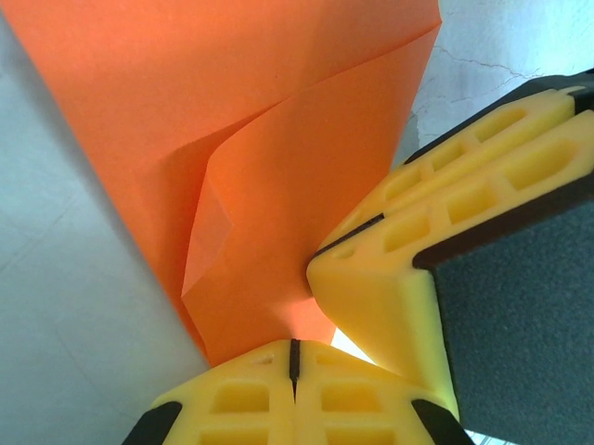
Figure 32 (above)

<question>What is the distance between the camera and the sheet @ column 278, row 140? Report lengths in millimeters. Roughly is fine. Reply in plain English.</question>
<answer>From the look of it, the sheet @ column 278, row 140 is 75 millimeters from the camera.</answer>
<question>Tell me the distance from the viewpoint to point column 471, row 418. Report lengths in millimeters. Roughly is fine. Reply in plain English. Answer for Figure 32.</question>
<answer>Point column 471, row 418 is at a depth of 64 millimeters.</answer>
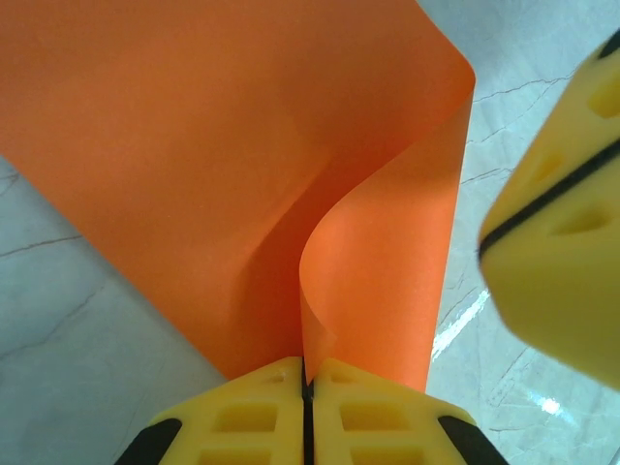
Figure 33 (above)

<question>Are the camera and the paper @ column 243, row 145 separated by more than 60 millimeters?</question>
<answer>Yes</answer>
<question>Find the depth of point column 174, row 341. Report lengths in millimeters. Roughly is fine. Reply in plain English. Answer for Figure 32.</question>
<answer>The distance from the camera to point column 174, row 341 is 74 millimeters.</answer>
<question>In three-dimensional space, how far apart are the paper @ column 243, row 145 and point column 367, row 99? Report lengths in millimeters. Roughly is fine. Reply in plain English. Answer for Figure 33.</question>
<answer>Between the paper @ column 243, row 145 and point column 367, row 99, the distance is 35 millimeters.</answer>
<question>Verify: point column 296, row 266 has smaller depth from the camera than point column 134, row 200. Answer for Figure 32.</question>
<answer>No</answer>
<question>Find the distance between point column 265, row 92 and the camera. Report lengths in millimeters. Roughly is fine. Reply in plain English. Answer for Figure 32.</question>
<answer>In camera coordinates, point column 265, row 92 has a depth of 71 millimeters.</answer>
